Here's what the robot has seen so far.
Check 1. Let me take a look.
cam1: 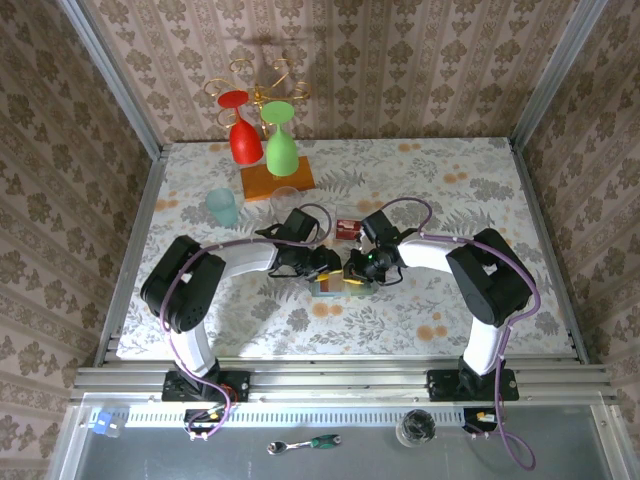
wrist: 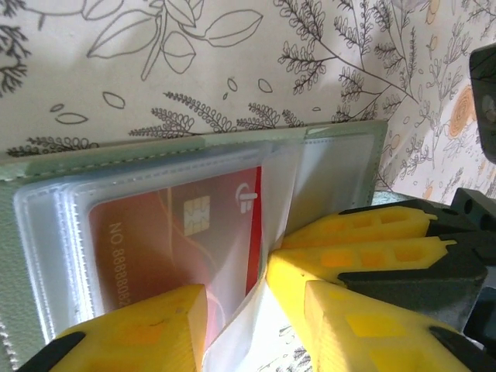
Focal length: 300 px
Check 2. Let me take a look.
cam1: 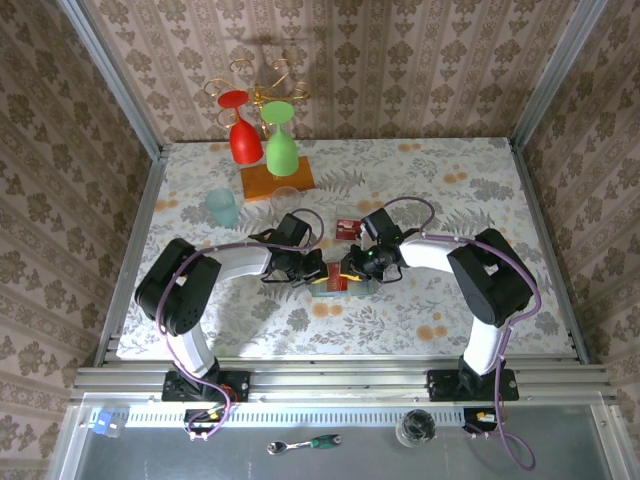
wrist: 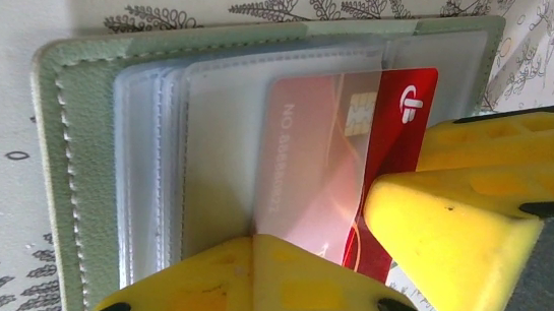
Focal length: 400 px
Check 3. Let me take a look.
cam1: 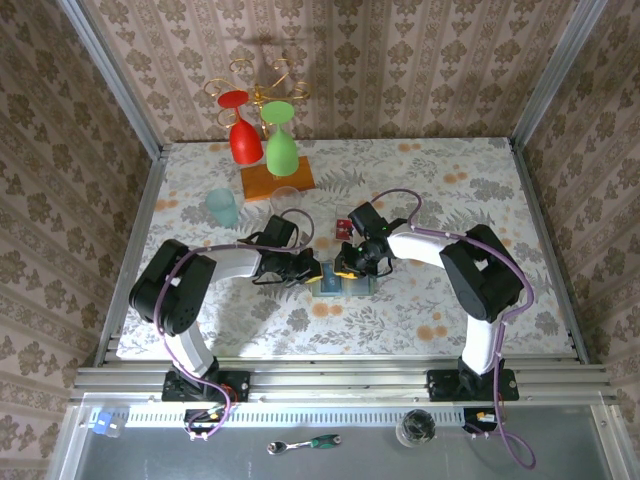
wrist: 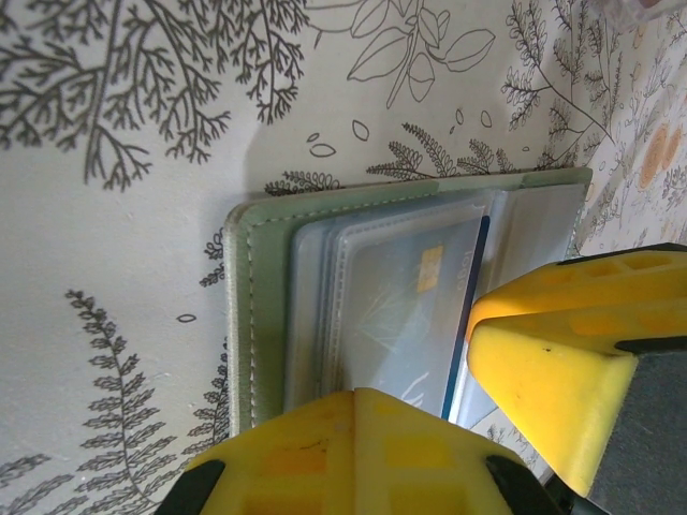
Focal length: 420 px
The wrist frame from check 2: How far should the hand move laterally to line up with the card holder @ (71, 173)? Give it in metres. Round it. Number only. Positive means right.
-0.03
